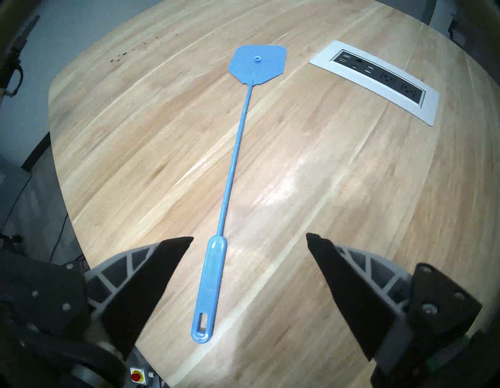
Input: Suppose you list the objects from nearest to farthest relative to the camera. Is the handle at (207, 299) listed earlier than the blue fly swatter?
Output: Yes.
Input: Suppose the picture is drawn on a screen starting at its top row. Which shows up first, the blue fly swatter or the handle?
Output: The blue fly swatter.
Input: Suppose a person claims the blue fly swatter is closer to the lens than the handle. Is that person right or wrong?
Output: Wrong.
